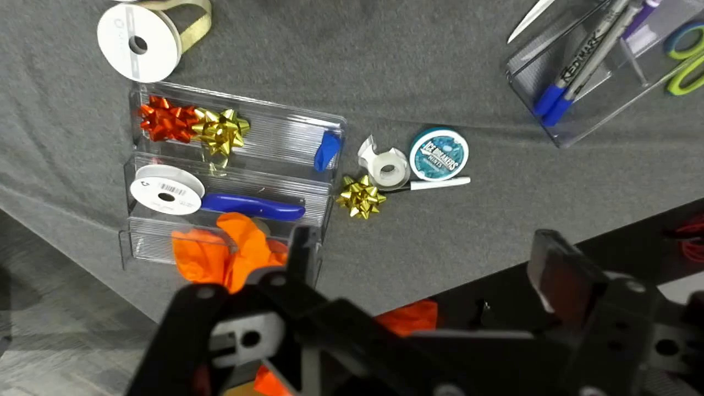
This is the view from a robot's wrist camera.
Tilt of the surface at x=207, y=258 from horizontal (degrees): 56
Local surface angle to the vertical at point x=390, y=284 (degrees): 90
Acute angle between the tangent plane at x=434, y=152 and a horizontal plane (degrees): 2
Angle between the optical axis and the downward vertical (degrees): 36
